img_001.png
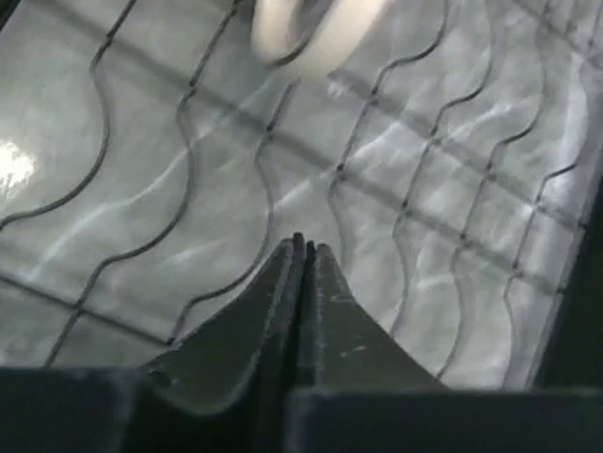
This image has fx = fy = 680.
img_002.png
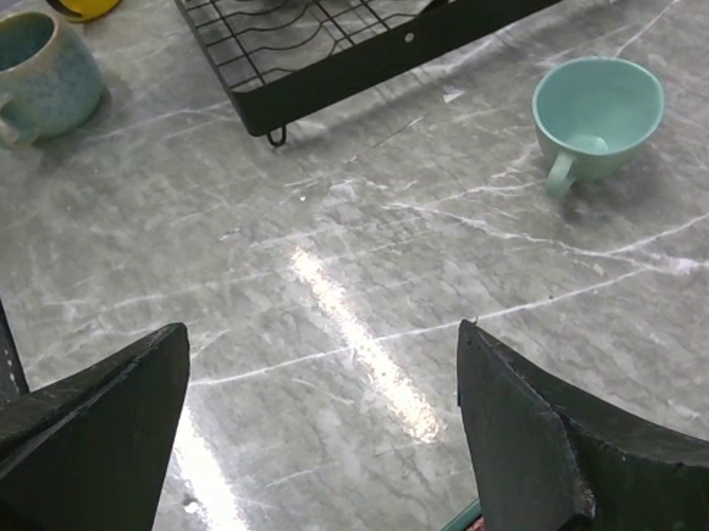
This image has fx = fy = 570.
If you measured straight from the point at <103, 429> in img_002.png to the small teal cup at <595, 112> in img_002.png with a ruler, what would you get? ~43.6 cm.
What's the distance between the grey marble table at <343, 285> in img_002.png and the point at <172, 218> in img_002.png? ~16.8 cm.
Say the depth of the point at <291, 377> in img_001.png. ~8.2 cm.
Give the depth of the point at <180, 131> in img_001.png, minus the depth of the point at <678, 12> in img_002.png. -24.1 cm.
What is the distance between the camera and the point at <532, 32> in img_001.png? ~36.2 cm.
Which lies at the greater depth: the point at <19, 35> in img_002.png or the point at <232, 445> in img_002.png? The point at <19, 35> in img_002.png.
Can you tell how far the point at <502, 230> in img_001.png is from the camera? ~34.9 cm.
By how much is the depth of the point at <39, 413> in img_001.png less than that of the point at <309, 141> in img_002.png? 46.6 cm.
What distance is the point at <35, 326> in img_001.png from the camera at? ~25.5 cm.
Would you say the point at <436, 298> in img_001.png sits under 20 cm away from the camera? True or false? False.
